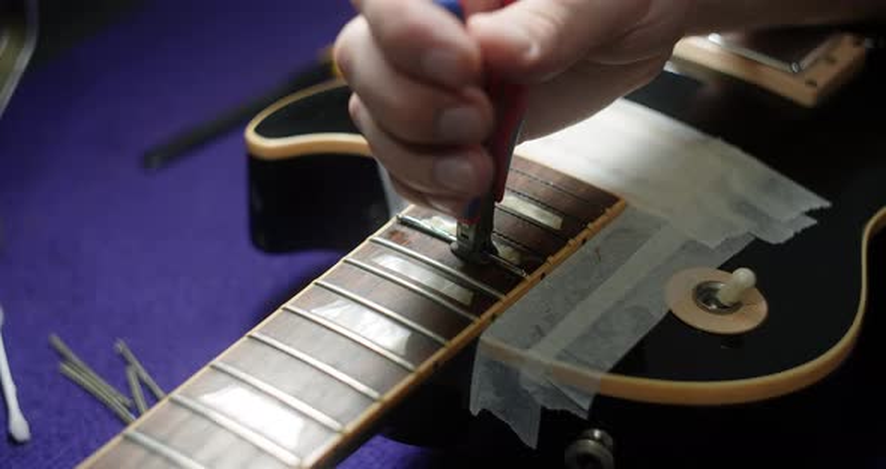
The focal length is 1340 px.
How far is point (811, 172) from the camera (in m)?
0.521
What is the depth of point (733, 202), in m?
0.496
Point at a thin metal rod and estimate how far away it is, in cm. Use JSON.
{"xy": [87, 370], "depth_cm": 55.9}
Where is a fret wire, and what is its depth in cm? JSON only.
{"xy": [437, 266], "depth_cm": 44.3}
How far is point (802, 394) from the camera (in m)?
0.430
